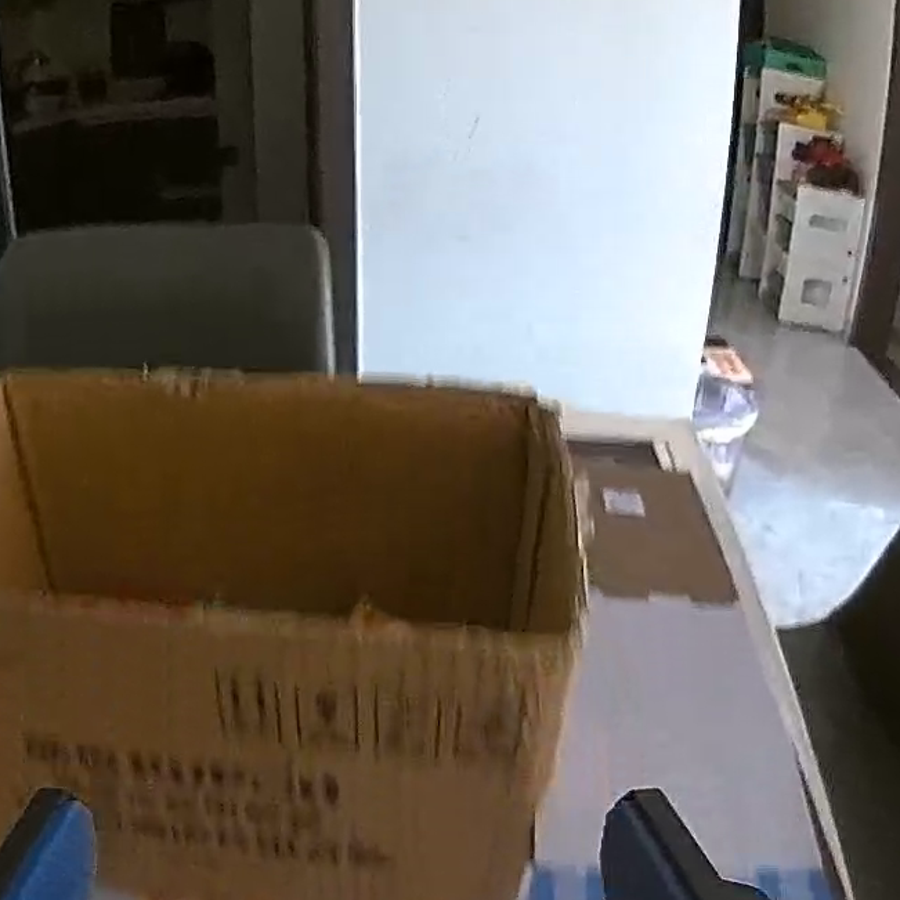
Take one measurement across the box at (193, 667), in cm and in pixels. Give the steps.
True size: about 20.4 cm
Endpoints: (170, 899), (224, 377)
Size in the image = sqrt((224 - 170)^2 + (899 - 377)^2) = 525 px
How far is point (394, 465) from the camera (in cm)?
34.1
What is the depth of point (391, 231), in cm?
132.5
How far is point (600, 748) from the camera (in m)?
0.371
